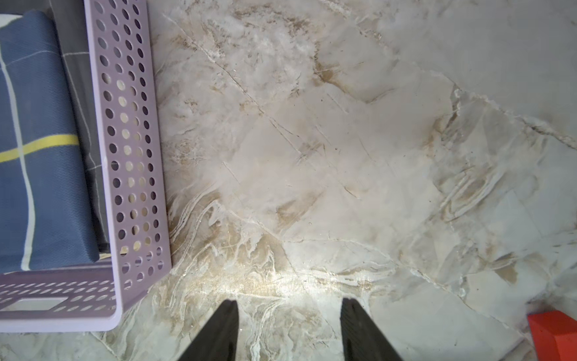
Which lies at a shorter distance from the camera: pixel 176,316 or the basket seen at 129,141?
basket seen at 129,141
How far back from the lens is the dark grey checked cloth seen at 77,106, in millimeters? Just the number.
212
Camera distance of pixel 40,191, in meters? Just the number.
0.207
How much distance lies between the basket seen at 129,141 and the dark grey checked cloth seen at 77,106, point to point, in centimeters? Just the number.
5.2
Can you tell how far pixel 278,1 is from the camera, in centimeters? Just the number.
24.6
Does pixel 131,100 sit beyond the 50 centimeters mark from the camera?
no
